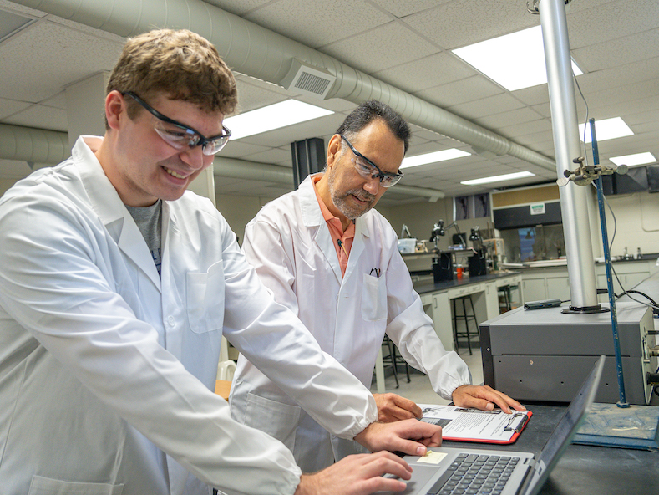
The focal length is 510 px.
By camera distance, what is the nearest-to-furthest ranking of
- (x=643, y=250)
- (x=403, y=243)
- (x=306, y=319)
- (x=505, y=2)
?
1. (x=306, y=319)
2. (x=505, y=2)
3. (x=403, y=243)
4. (x=643, y=250)

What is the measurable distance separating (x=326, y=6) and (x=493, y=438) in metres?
2.62

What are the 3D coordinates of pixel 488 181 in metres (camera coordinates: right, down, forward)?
(3.02, -1.25, 9.50)

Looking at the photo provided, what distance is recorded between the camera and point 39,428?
868mm

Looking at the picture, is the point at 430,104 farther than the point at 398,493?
Yes

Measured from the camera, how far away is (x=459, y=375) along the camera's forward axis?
1.33 meters

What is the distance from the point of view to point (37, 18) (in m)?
2.69

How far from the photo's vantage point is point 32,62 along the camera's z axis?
10.5ft

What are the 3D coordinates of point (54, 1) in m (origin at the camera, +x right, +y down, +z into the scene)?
(-1.14, -1.02, 2.18)

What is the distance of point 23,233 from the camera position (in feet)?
2.55

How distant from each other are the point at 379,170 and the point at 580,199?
575 millimetres

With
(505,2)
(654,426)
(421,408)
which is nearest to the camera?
(654,426)

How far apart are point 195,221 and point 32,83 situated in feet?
10.1

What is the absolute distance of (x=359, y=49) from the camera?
3529 millimetres

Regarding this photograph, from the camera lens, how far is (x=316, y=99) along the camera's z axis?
432cm

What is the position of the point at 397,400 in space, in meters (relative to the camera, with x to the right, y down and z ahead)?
(0.16, 0.36, 1.18)

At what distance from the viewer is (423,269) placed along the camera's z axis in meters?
7.21

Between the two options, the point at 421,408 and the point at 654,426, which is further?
the point at 421,408

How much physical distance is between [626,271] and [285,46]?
6998 mm

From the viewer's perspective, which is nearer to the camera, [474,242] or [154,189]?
[154,189]

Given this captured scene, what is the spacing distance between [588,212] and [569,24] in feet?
8.22

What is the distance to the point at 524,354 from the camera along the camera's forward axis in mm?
1269

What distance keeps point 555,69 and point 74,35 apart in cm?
263
